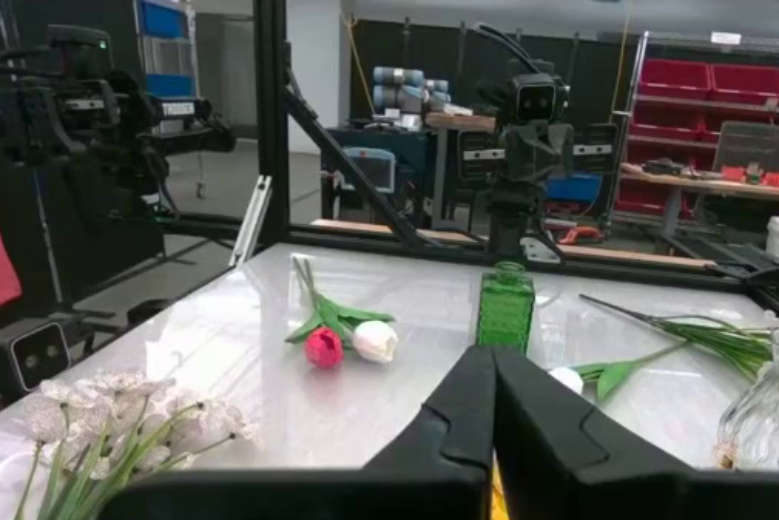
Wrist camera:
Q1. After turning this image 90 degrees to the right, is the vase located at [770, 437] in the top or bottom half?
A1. bottom

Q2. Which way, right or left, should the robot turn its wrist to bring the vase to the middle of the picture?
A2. right

